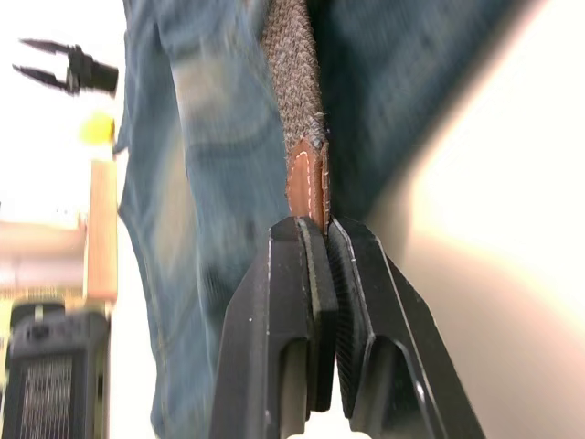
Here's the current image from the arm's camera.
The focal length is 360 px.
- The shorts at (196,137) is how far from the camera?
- The camera is 172mm from the shorts at (196,137).
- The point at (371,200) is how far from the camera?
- The camera is 108mm from the point at (371,200).
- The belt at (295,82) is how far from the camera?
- The camera is 98mm from the belt at (295,82).
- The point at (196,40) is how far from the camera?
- The camera is 208mm from the point at (196,40).
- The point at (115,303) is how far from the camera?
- The camera is 524mm from the point at (115,303).
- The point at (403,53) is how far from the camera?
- The camera is 95mm from the point at (403,53).
